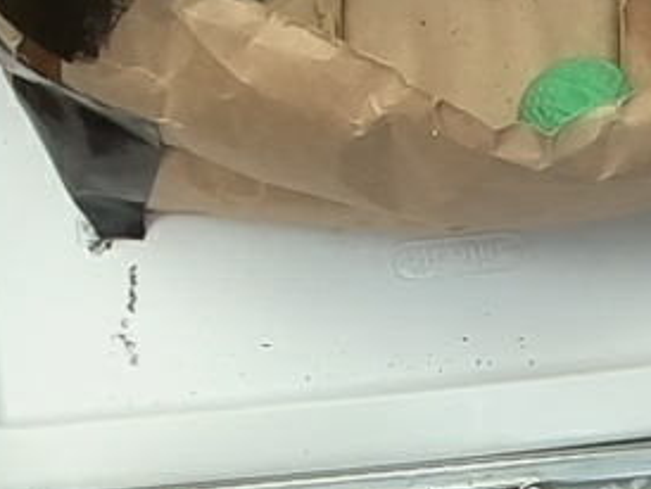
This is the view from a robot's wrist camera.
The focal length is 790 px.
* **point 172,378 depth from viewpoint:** 294 millimetres
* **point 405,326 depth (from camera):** 289 millimetres
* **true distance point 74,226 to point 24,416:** 74 millimetres
